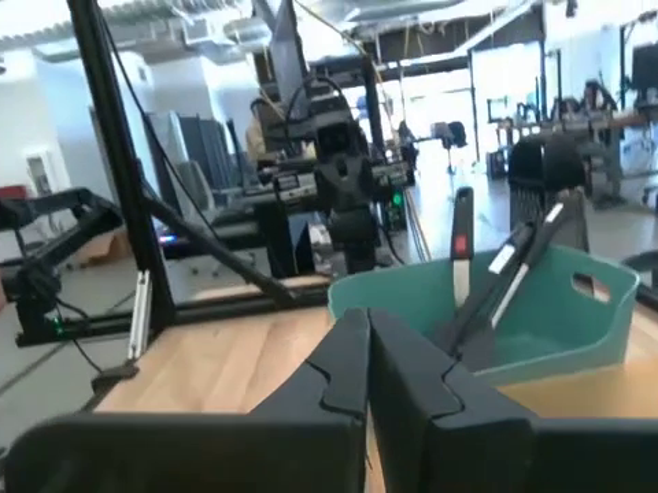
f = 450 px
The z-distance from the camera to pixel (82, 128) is 15 ft.
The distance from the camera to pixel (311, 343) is 2 ft.
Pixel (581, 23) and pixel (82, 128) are 17 ft apart.
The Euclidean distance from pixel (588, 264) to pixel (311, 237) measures 3 ft.
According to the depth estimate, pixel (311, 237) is 5 ft from the camera.
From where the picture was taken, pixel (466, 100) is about 16 ft away.
